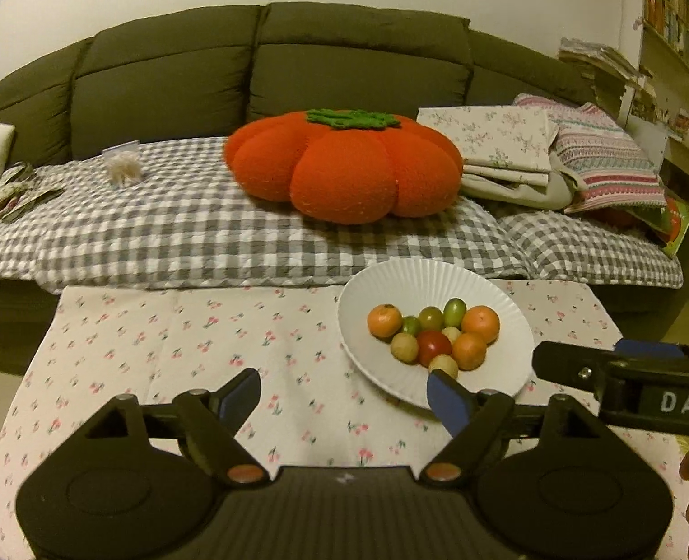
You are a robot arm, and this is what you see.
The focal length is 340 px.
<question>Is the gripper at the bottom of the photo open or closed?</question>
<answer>It is open.</answer>
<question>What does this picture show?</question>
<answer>A black gripper reaches over a table with a floral cloth and a plate of small fruits, in front of a green sofa with checked covers and cushions.</answer>
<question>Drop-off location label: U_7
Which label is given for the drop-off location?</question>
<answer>U_7</answer>
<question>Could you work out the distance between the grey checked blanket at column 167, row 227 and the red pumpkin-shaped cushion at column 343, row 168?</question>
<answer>9.3 inches</answer>
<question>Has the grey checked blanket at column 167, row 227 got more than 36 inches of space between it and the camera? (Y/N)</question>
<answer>N</answer>
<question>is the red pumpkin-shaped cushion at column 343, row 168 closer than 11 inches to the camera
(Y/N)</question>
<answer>N</answer>
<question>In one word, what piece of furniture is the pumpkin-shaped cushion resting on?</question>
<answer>Sofa</answer>
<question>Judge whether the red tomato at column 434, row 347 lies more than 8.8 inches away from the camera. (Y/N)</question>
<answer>Y</answer>
